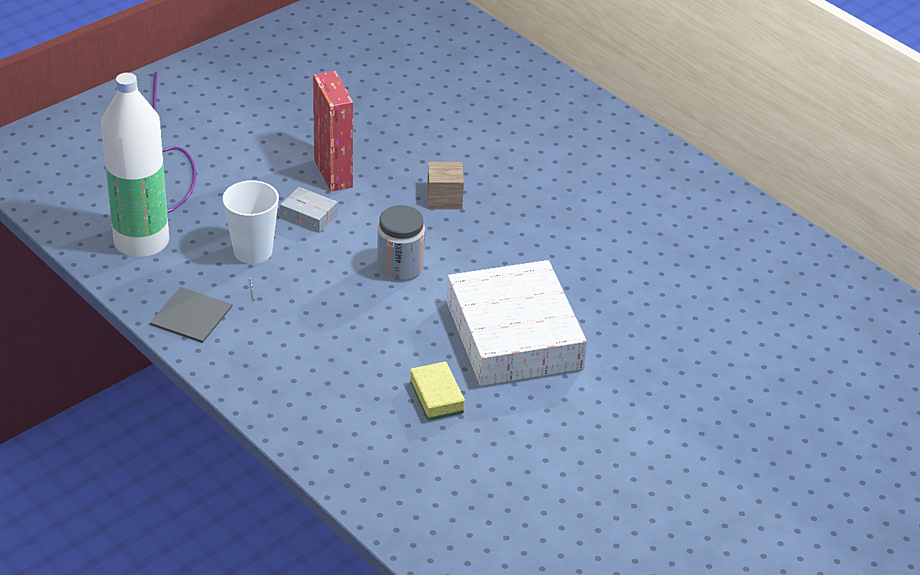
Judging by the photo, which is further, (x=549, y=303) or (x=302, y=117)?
(x=302, y=117)

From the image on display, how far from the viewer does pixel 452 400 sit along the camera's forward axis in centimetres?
268.5

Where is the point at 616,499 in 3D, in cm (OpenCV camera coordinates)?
(21.8, 29.6, 259.1)

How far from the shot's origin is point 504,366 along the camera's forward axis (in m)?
2.74

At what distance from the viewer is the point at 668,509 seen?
258.1 centimetres

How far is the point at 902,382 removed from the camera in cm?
279.3

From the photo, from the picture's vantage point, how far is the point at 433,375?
272.2 centimetres

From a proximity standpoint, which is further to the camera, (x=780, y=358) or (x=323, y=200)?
(x=323, y=200)

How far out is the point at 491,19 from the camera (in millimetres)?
3491

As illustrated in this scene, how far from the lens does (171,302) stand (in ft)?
9.36

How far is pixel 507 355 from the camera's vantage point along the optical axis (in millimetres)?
2723

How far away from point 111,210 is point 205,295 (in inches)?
8.06

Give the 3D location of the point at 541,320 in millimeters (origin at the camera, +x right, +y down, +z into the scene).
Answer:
(122, 50, 2778)

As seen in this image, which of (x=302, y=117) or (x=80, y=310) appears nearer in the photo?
(x=302, y=117)

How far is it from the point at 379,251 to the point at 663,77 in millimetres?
640

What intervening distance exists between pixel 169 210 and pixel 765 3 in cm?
101.1

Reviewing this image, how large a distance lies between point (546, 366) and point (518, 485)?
0.751 ft
